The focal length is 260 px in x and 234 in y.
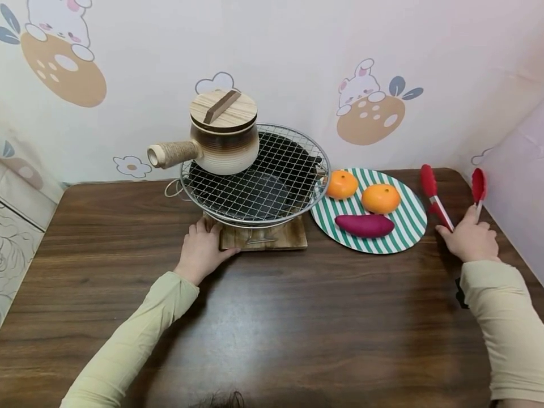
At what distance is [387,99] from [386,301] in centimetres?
42.0

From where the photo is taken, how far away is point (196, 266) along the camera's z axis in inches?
16.79

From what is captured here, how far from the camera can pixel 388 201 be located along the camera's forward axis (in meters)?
0.58

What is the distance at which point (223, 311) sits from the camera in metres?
0.48

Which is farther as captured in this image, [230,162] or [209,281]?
[209,281]

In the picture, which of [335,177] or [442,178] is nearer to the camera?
[335,177]

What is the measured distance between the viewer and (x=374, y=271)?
21.41 inches

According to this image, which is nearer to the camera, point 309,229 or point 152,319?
point 152,319

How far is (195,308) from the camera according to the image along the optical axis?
1.568 feet

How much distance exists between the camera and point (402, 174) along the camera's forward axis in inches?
27.61

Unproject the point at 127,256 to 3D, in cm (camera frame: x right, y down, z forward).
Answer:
(-30.3, 12.3, 52.4)

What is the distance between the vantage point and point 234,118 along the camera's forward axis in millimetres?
369

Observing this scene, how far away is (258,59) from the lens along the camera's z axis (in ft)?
2.80

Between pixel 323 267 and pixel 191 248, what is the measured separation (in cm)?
26.3

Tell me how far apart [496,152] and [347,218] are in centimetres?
36.2

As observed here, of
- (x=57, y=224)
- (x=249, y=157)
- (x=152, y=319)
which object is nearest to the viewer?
(x=152, y=319)

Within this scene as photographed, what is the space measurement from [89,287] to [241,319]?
30.5 centimetres

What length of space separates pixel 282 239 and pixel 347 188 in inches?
8.16

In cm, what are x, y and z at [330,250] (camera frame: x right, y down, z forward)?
(12.0, 10.7, 56.5)

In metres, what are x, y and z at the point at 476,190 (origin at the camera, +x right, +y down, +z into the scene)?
(0.448, -0.034, 0.641)

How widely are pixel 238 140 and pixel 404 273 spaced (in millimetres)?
424

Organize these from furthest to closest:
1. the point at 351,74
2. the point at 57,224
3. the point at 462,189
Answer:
the point at 462,189
the point at 57,224
the point at 351,74

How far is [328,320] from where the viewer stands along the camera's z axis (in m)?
0.48
